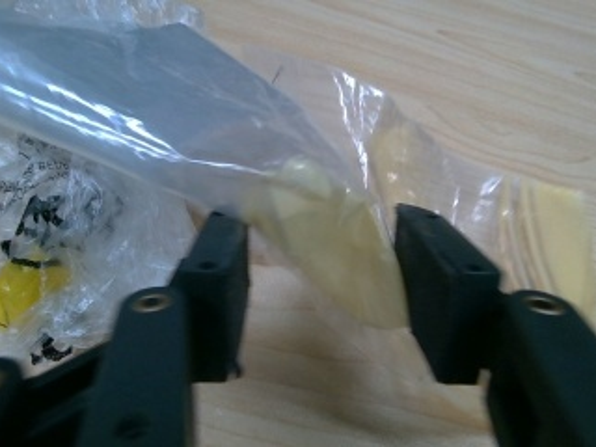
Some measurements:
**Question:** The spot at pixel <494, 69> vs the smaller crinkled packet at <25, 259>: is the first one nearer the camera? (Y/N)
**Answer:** N.

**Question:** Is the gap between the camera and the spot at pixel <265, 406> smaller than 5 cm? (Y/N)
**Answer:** N.

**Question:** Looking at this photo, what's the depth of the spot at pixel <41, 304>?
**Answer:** Depth: 9.9 cm.

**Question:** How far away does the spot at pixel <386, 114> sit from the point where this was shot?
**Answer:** Its depth is about 18.8 cm.

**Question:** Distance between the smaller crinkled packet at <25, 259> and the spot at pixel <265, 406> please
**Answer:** It's about 7.9 cm.

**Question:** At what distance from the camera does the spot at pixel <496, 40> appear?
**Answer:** I'd say 22.9 cm.

